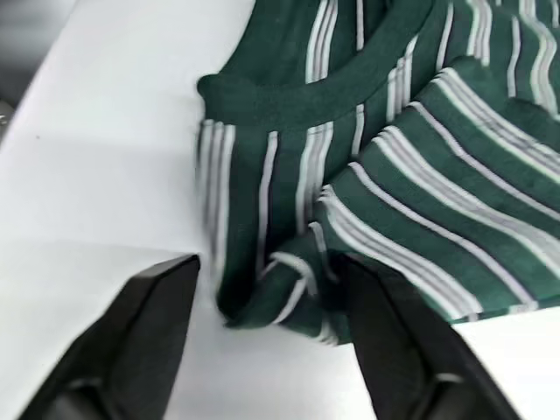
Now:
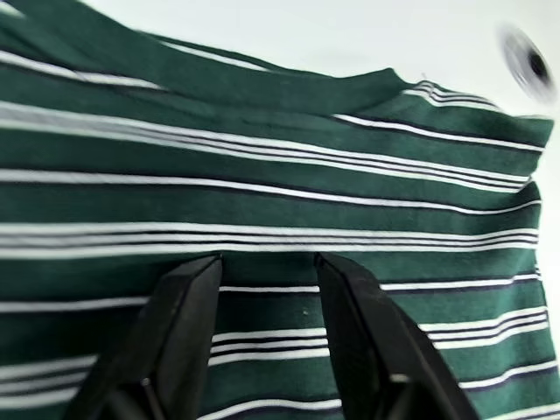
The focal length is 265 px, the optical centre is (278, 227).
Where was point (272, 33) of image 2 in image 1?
out of view
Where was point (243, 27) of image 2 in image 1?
out of view
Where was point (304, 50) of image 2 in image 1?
out of view
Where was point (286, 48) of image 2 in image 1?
out of view
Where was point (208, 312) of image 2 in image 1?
on the gripper
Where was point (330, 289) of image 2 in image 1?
on the gripper
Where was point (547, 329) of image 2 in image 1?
out of view
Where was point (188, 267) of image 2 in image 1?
on the gripper
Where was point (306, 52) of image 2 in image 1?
out of view
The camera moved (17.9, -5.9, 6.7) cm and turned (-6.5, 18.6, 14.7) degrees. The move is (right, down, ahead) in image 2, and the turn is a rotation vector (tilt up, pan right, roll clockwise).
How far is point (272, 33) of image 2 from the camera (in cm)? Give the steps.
Same point in image 1: out of view, so can't triangulate
Depth by eye ≈ 12.3 cm
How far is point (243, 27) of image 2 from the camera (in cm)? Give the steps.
Same point in image 1: out of view, so can't triangulate
Depth by eye ≈ 11.9 cm
